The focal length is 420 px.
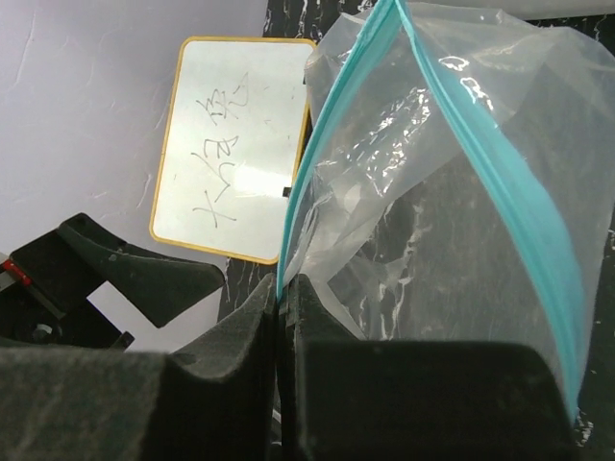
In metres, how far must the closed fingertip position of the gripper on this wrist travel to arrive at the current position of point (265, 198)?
0.406

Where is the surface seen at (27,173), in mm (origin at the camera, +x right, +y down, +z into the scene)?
(-380, -78, 559)

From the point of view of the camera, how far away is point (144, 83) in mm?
637

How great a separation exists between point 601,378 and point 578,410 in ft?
1.025

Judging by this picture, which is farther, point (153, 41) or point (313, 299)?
point (153, 41)

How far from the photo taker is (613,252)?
27.9cm

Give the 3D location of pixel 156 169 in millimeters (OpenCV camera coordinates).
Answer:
(-241, -97, 662)

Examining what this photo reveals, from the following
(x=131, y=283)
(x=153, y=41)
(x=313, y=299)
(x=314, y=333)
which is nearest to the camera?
(x=314, y=333)

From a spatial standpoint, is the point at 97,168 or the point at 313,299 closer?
the point at 313,299

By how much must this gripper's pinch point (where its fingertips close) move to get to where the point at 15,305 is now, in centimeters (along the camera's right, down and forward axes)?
(-16.6, 2.7, 9.7)

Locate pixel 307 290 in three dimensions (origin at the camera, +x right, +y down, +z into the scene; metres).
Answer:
(0.000, 0.018, 0.123)

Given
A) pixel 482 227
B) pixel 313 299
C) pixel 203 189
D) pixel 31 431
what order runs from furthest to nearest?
pixel 203 189
pixel 482 227
pixel 313 299
pixel 31 431

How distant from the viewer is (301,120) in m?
0.539

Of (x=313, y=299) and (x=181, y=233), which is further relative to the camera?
(x=181, y=233)

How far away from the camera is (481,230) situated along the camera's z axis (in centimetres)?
23.7

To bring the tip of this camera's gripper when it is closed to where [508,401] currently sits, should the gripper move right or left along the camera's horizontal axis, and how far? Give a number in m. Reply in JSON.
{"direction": "right", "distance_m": 0.024}

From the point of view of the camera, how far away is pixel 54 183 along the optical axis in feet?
1.903

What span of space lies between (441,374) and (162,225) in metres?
0.594

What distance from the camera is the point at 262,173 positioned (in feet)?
1.807

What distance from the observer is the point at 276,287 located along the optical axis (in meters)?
0.128

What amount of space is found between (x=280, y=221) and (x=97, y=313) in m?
0.288

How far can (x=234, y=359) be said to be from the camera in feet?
0.233

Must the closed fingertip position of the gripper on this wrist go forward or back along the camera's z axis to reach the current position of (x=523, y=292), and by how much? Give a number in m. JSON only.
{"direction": "forward", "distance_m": 0.071}

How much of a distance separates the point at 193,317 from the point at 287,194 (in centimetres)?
32.9

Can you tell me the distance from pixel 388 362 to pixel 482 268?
0.221 meters

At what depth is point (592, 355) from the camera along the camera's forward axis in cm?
28.0
